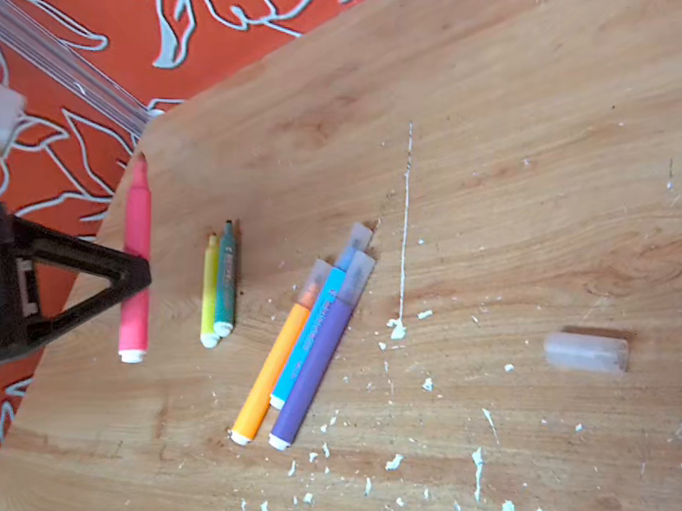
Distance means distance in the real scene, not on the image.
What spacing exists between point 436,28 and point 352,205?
0.169 m

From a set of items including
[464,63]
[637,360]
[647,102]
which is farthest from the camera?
[464,63]

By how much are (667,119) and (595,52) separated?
3.06 inches

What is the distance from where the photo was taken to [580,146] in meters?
0.321

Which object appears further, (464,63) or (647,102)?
(464,63)

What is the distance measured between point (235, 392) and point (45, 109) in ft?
1.959

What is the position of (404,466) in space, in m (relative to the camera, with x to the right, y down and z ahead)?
(0.036, 0.109, 0.304)

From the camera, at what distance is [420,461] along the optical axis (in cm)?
30.0

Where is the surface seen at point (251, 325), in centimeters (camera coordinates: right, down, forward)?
(-7.1, 5.3, 45.9)

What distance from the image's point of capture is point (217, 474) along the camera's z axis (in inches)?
15.93

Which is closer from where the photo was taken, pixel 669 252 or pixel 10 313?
pixel 669 252

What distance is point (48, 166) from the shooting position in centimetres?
81.8

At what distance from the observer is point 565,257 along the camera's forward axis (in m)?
0.295

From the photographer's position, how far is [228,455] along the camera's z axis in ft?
1.331

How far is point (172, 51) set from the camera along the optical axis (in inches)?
30.56

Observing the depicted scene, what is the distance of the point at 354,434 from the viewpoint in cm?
33.7

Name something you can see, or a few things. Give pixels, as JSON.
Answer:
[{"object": "clear cap", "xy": [587, 353]}]

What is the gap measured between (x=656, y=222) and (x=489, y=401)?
121mm
